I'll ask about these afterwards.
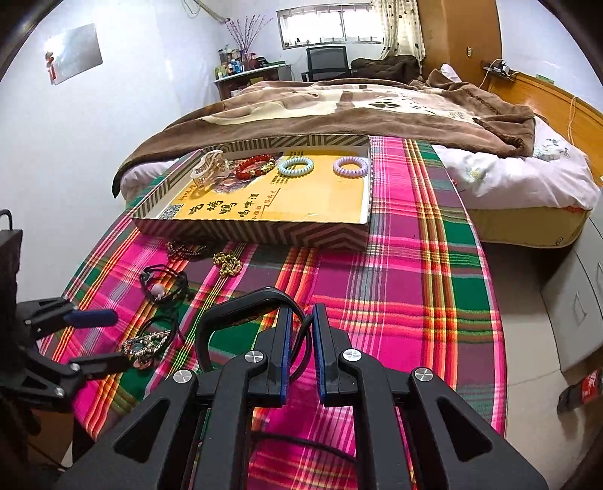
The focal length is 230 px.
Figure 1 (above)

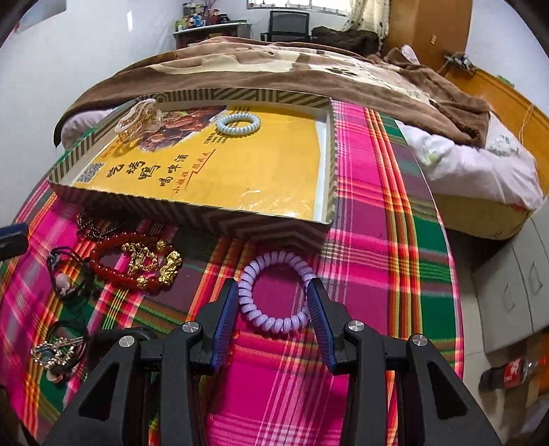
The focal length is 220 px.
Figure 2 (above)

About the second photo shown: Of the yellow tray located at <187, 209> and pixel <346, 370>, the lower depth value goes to pixel <346, 370>.
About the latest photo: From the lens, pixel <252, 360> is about eleven centimetres away.
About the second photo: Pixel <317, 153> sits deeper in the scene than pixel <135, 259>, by nine centimetres.
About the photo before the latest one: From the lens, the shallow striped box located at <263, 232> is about twenty-three centimetres away.
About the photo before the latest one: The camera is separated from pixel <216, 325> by eleven centimetres.
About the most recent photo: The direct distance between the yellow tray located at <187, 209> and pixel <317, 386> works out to fourteen centimetres.
